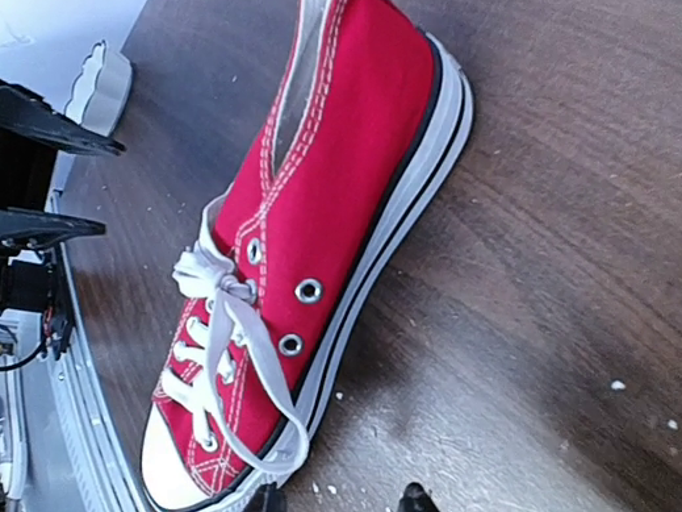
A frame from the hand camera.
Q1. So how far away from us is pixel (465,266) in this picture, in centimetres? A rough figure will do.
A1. 15 cm.

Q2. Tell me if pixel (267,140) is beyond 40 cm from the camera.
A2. No.

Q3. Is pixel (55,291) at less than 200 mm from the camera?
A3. No.

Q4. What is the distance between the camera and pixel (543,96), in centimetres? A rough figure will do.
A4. 14 cm.

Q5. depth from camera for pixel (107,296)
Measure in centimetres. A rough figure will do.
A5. 37 cm.

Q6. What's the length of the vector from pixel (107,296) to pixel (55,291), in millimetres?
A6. 162 mm.

